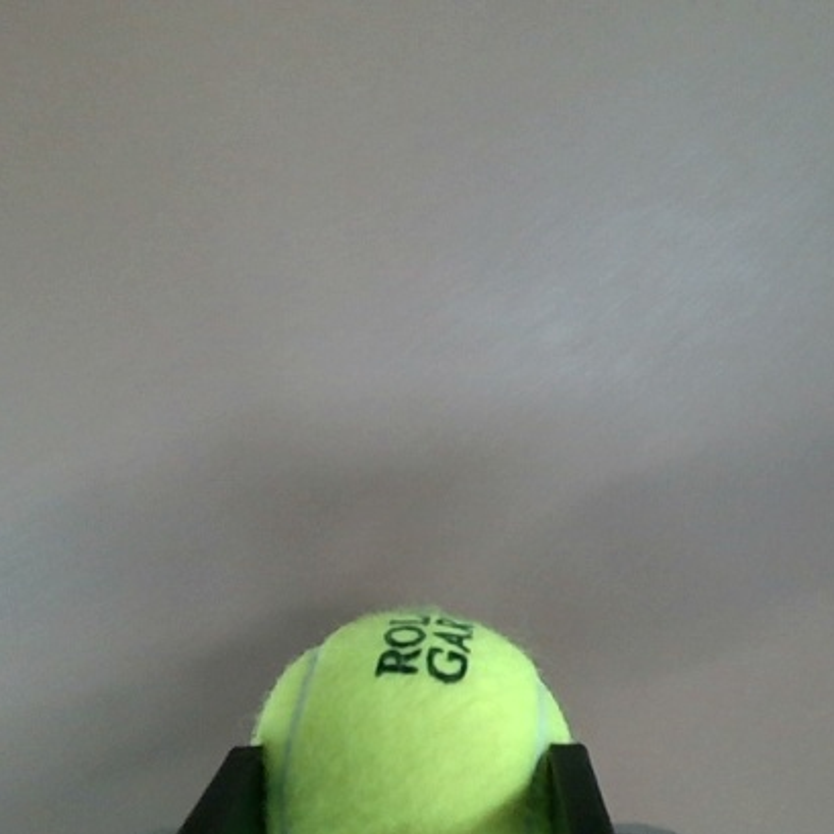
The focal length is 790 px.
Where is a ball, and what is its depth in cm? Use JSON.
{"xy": [408, 788], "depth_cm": 13.3}
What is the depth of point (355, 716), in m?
0.14
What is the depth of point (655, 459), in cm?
24.8
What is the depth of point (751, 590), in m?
0.25
